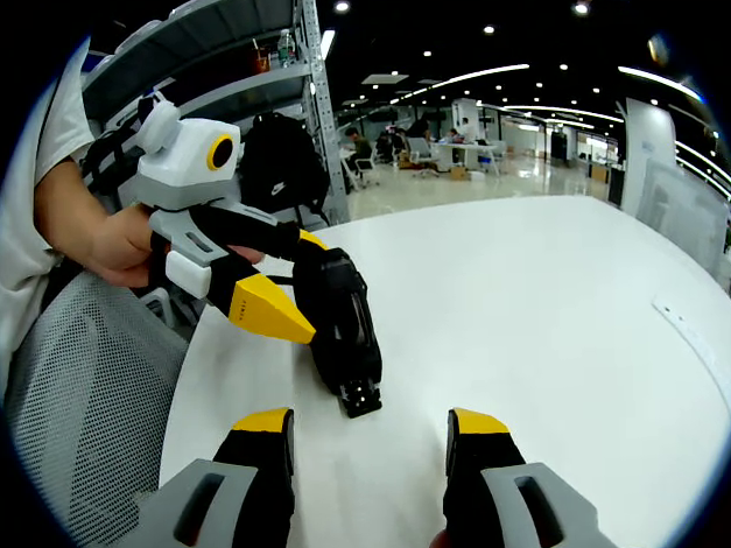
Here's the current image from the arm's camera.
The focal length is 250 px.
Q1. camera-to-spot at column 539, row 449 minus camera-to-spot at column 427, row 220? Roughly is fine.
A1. -15 inches

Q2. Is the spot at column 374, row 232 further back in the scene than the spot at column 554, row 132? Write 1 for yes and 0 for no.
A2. 0

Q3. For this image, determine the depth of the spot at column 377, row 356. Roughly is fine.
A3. 7 inches

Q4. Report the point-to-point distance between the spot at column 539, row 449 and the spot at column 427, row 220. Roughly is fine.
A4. 17 inches

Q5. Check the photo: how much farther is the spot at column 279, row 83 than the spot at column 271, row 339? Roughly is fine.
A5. 21 inches

